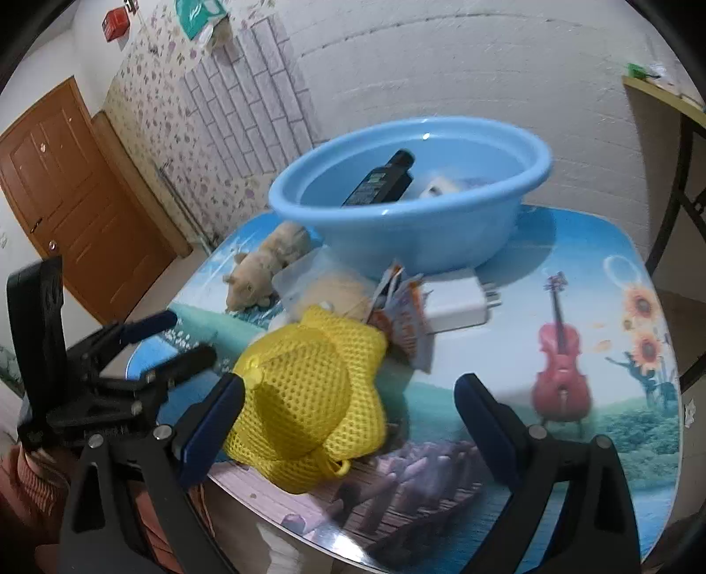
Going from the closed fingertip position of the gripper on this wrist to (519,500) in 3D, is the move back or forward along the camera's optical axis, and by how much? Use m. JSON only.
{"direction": "back", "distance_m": 0.089}

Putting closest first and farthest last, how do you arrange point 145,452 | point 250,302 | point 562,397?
point 145,452
point 562,397
point 250,302

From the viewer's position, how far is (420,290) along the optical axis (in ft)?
0.57

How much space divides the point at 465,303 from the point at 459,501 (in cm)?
12.4

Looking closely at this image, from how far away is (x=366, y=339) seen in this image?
13.9cm

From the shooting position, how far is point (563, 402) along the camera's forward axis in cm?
12.1

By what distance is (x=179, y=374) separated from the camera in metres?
0.14

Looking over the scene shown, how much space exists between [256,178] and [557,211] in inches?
44.28

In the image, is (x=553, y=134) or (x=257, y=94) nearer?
(x=553, y=134)

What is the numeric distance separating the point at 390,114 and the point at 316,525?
83.5 cm

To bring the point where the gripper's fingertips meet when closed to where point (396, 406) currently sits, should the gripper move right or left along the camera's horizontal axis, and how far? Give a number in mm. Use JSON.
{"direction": "right", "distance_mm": 28}

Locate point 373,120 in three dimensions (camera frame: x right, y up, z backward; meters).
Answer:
(0.066, 0.514, -0.665)

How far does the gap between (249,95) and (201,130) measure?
37.5 centimetres

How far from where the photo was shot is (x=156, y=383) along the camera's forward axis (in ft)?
0.40

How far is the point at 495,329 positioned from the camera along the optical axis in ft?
0.57

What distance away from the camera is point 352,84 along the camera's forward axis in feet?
1.93

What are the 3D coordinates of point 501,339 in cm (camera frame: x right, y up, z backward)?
(10.6, -3.0, -16.8)

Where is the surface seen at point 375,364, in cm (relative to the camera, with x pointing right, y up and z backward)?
(1.3, -3.4, -13.5)

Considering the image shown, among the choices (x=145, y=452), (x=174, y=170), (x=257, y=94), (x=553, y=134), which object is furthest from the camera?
(x=174, y=170)

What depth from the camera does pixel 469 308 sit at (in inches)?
6.61

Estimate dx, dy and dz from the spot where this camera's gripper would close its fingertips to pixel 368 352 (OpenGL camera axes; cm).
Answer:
(0.8, 0.9, -0.6)

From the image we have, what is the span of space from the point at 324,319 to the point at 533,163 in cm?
20.3

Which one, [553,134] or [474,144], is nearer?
[474,144]

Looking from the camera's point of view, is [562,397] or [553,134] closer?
[562,397]

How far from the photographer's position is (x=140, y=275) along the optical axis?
167.6 centimetres

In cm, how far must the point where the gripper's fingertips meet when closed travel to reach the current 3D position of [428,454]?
7.0

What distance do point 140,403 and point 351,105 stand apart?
2.730 feet
